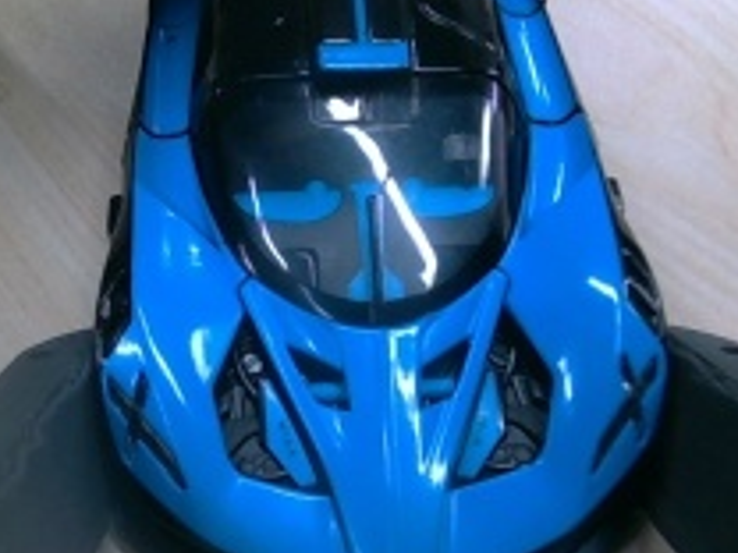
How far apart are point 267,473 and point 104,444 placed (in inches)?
0.76

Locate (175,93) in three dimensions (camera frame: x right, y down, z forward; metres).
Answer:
(-0.023, -0.022, 0.092)

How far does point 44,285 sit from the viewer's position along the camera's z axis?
0.390ft

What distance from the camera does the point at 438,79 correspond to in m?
0.089

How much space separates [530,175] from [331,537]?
0.046 meters

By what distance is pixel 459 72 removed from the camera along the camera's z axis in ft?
0.294

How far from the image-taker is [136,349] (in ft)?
0.256

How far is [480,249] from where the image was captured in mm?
84

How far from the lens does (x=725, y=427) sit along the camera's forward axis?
7.7 centimetres

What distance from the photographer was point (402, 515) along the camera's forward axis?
80 mm

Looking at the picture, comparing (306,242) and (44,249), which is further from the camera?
(44,249)

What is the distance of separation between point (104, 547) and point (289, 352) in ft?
0.127

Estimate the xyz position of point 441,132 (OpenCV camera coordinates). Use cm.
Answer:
(0.8, -1.6, 8.7)

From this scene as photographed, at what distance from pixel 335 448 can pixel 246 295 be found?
0.018 m

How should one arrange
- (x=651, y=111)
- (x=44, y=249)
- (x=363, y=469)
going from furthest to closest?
(x=651, y=111), (x=44, y=249), (x=363, y=469)

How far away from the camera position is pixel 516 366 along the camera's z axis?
0.081m

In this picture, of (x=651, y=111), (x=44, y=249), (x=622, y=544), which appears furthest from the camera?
(x=651, y=111)

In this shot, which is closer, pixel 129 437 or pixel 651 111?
pixel 129 437

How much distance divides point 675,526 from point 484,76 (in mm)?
54

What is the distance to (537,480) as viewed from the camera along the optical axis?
7.6cm

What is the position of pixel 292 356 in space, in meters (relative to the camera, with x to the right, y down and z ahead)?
(-0.008, 0.008, 0.078)

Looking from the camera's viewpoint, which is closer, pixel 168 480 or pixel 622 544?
pixel 168 480
